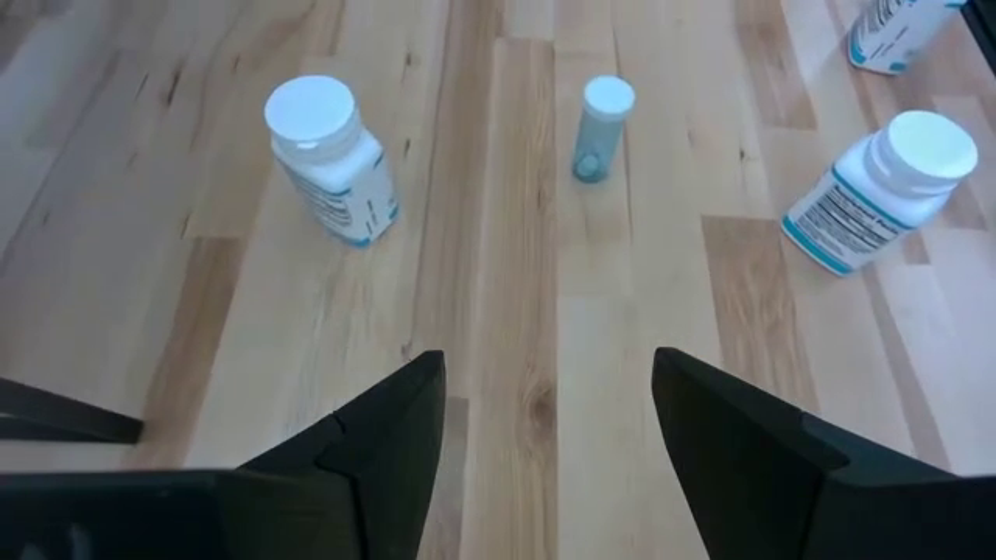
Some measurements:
If you push the white bottle @ 883,189 toward the centre of the photo, on which side of it are you, right or left?
Answer:
right
Drag the white bottle @ 883,189 horizontally toward the nearest side edge of the frame. Which of its sides is at the back, right or left?
Answer:
left
If the robot must leave behind whichever item appears nearer the top of the photo, which of the white bottle @ 883,189 or the small bottle @ 610,95 does it take?
Answer:
the white bottle
